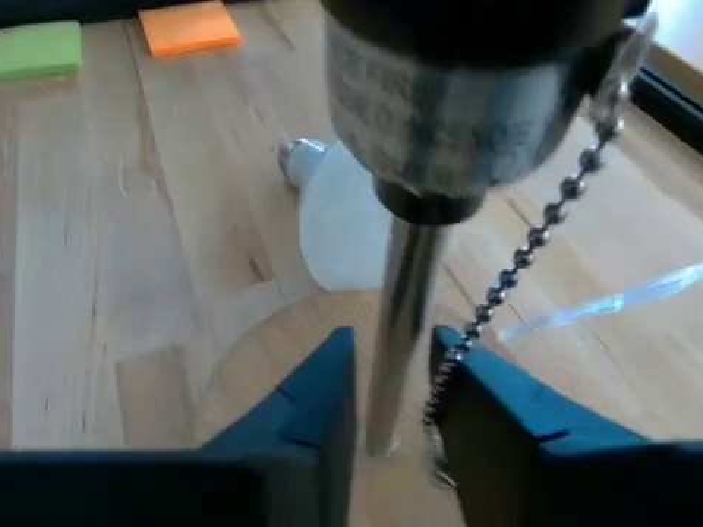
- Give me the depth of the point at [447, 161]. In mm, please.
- 63 mm
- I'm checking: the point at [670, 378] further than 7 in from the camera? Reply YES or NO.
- YES
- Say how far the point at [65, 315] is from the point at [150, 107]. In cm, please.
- 18 cm
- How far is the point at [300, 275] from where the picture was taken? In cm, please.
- 26 cm
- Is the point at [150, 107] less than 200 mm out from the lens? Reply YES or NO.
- NO
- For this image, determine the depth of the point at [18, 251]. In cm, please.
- 26 cm
